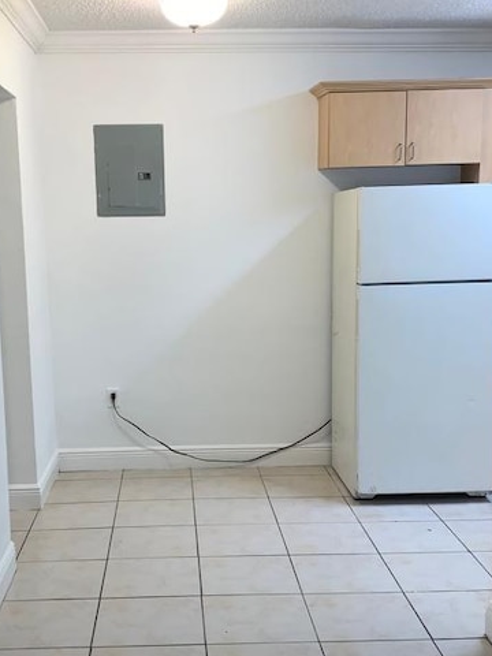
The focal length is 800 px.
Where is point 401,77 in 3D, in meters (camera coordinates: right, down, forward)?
(0.84, -1.37, 4.54)

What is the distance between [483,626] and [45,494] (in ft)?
7.62

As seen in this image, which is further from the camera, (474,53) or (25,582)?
(474,53)

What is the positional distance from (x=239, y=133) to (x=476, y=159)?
1259 millimetres

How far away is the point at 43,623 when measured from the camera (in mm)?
2800

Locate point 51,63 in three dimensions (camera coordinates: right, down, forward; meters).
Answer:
(-1.04, -1.41, 4.34)

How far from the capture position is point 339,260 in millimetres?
4429

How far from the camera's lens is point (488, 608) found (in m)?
2.75

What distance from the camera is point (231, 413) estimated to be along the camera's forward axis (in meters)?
4.69

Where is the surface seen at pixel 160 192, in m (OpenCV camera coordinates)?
(-0.47, -0.75, 4.47)

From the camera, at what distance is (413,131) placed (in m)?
4.24

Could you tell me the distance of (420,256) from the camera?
13.0 feet

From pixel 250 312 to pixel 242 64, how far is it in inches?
52.9

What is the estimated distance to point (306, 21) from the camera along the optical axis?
4176 millimetres

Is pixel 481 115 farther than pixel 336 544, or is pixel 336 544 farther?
pixel 481 115

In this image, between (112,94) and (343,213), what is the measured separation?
1.40 metres

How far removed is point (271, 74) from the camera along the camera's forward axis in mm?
4463

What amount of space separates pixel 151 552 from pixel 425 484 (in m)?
1.48

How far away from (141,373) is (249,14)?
1.98 meters

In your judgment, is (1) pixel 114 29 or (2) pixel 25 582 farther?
(1) pixel 114 29

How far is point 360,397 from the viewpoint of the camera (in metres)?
4.02
